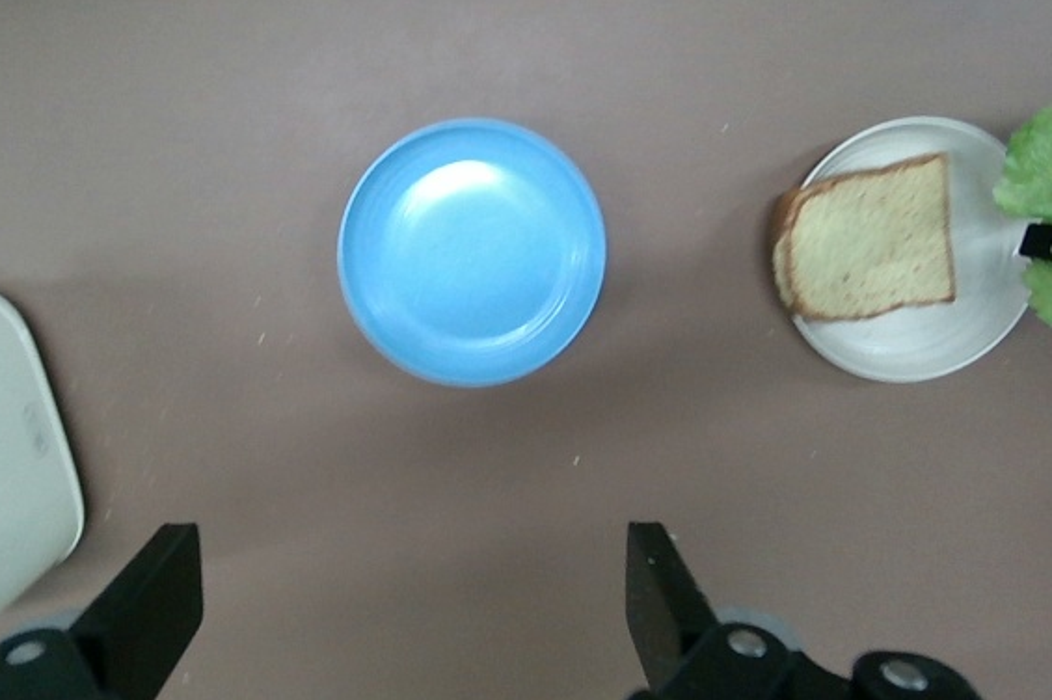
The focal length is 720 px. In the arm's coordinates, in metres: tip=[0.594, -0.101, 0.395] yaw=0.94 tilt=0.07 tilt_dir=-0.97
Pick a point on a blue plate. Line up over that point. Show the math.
Blue plate: at (470, 252)
Spot straight below the gripper: (460, 266)
Error right in the picture ≈ 0.008 m
Error up in the picture ≈ 0.012 m
Picture right, in the arm's axes = (cos(yaw), sin(yaw)) = (cos(0.94), sin(0.94)) = (0.590, 0.808)
Picture up, in the arm's axes = (-sin(yaw), cos(yaw)) = (-0.808, 0.590)
Move = error right × picture right + error up × picture up = 0.008 × (0.590, 0.808) + 0.012 × (-0.808, 0.590) = (-0.005, 0.014) m
New position = tip + move = (0.594, -0.101) + (-0.005, 0.014) = (0.589, -0.087) m
Length of the move = √((-0.005)² + 0.014²) = 0.015 m
Lined up to begin with (within 0.02 m)? 0.015 < 0.02, so yes
